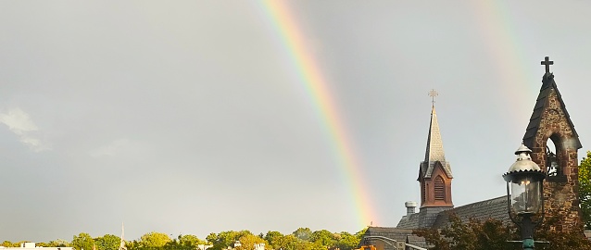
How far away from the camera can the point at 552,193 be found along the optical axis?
139 ft

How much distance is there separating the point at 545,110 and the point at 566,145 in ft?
7.61

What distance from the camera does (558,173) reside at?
4281 cm

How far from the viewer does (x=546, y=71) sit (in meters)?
44.1

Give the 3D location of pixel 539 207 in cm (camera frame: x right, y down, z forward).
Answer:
(496, 168, 1561)

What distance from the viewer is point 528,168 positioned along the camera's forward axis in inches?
614

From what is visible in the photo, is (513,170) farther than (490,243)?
No

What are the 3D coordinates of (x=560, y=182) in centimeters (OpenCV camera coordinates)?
(1464, 319, 4241)

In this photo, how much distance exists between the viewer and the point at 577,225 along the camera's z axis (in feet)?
135

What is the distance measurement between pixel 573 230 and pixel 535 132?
845cm

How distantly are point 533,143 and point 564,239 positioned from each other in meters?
14.2

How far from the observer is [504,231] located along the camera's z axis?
30953mm

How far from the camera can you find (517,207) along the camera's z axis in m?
15.5

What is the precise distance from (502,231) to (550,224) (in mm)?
2090

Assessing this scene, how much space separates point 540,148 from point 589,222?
4126 cm

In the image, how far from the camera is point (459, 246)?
107 feet

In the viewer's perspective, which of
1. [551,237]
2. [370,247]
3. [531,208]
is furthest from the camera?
[370,247]

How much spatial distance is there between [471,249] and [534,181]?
16.3 m

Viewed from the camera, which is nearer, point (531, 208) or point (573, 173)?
point (531, 208)

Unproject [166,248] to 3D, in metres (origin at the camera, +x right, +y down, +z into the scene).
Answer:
(-10.61, 10.16, 63.12)

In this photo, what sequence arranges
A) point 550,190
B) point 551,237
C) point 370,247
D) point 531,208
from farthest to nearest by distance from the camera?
1. point 370,247
2. point 550,190
3. point 551,237
4. point 531,208

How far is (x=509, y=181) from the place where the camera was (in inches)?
623

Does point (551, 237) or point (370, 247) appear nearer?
point (551, 237)
